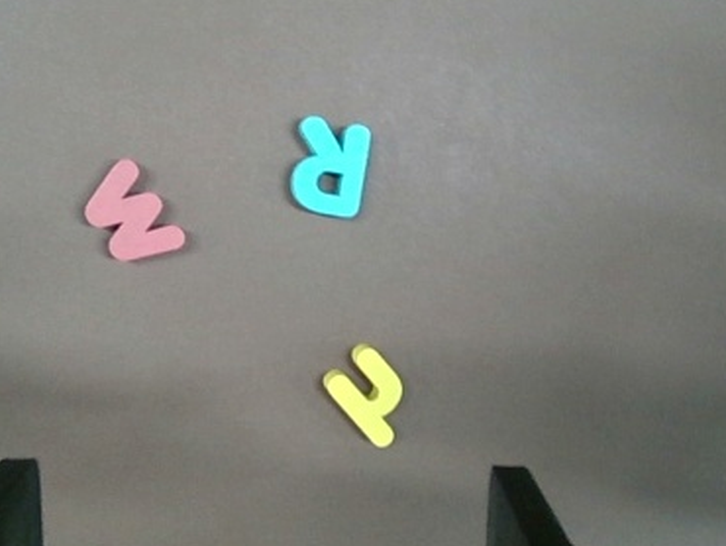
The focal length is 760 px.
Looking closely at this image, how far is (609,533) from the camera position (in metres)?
0.325

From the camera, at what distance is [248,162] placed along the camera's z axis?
0.887 feet

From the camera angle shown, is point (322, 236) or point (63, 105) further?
point (322, 236)

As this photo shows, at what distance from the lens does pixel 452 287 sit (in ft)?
0.971

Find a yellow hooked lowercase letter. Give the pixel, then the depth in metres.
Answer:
[377, 409], 0.286 metres

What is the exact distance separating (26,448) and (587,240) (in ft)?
0.735

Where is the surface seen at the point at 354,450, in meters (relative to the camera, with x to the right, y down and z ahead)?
(-0.004, 0.067, 0.293)

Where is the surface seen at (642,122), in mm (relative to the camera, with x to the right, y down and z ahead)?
(112, -61, 308)

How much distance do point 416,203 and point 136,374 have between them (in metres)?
0.120

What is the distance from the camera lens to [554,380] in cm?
31.1

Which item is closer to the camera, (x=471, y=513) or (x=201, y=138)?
(x=201, y=138)

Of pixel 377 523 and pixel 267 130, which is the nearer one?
pixel 267 130

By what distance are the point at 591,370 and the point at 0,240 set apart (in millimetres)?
229

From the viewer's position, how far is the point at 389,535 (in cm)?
30.1

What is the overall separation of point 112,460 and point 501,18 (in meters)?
0.218

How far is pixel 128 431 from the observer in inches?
10.66

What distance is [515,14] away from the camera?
11.40 inches

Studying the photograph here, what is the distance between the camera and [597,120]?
0.995ft
